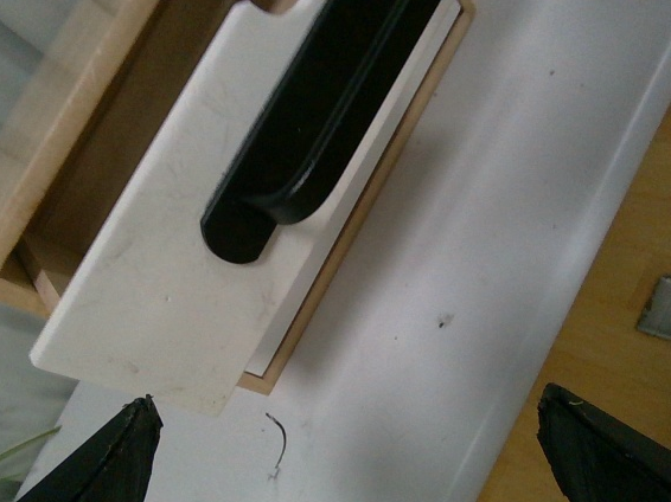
### How far left/right must the TCP travel to sit in line with the drawer at pixel [95, 246], in inches? Leave out the unit. Use signs: + is right.
-2.9

### Would the hand remain short of the drawer at pixel [95, 246] following a 4 inches forward move along its axis?
no

